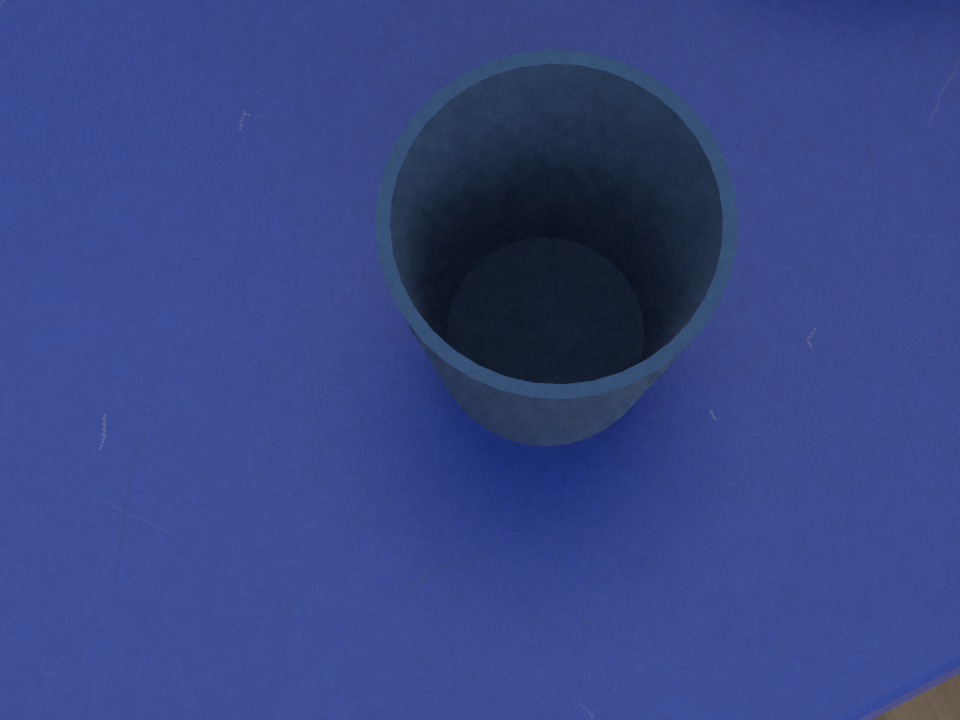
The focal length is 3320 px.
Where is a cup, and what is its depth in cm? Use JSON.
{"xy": [554, 238], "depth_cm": 76.1}
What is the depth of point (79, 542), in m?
0.748
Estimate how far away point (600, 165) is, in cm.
71.6
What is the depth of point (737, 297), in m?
0.762
